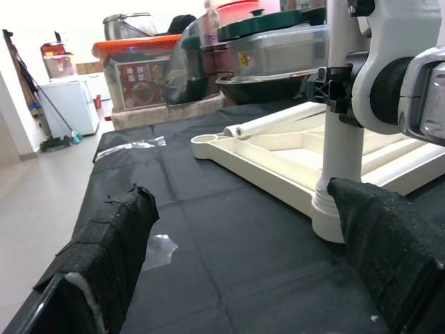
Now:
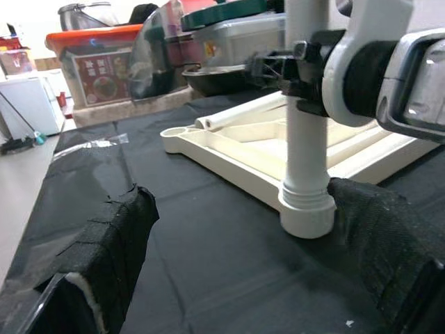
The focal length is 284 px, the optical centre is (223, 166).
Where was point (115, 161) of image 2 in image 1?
[154, 162]
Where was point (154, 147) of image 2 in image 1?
[187, 152]
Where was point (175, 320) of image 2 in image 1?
[214, 304]
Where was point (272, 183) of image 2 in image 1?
[303, 189]
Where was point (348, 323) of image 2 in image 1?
[372, 318]
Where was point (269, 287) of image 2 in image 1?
[299, 282]
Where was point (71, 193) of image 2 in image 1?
[115, 188]
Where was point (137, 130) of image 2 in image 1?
[173, 134]
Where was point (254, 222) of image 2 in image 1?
[285, 224]
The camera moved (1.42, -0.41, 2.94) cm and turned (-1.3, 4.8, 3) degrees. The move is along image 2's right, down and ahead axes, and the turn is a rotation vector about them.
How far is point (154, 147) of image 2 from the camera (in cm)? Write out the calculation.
Match in image 1: (187, 152)
Lens distortion: small
Without the rotation = (187, 152) rotated by (1.3, -4.8, -3) degrees = (162, 148)
Shift in x = 162 - 154 = 8 px, too small to triangulate
Estimated depth: about 58.6 cm
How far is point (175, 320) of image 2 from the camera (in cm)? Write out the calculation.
Match in image 1: (214, 304)
Lens distortion: small
Without the rotation = (214, 304) rotated by (1.3, -4.8, -3) degrees = (197, 298)
Shift in x = 197 - 175 = 22 px
Pixels from centre = 197 - 223 = -26 px
Depth = (focal length * move right - pixels from centre * move ahead) / shift = (284 * 1.42 - (-26) * 2.94) / 22 = (403.28 - (-76.44)) / 22 = 479.72 / 22 = 21.8 cm
